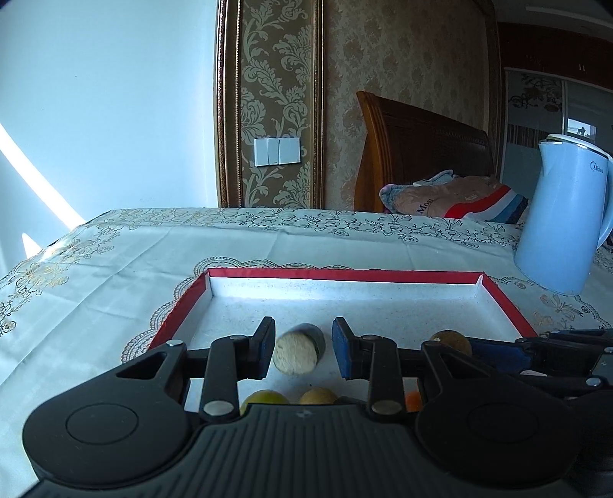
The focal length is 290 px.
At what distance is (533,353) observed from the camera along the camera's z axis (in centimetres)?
11.4

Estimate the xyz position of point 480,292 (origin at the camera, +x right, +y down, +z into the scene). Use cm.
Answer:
(20.8, 4.3, 28.8)

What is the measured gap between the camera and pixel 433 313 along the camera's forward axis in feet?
0.907

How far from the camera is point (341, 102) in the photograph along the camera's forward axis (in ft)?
3.474

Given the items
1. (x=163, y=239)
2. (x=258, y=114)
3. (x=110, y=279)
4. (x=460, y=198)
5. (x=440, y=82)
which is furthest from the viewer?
(x=440, y=82)

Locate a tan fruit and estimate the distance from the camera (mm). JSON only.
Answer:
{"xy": [318, 397], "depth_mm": 166}

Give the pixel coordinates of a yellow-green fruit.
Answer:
[264, 398]

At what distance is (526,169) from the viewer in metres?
2.527

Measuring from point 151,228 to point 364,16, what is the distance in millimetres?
1274

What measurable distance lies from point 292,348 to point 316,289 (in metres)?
0.117

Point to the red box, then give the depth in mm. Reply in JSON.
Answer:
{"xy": [345, 275], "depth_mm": 296}

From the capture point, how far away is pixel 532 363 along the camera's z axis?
114 mm

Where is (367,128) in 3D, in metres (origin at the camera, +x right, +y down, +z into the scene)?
(0.270, -0.532, 1.108)

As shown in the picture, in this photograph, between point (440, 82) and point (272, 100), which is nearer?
point (272, 100)

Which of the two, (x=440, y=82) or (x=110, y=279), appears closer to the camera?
(x=110, y=279)

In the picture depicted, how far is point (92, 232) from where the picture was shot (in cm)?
48.3

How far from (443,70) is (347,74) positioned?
0.967 metres

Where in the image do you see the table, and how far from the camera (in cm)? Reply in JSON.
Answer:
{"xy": [115, 276], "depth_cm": 33.8}

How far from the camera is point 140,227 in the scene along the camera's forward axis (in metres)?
0.499

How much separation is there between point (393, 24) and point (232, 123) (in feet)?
3.564

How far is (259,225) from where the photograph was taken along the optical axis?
52.1cm
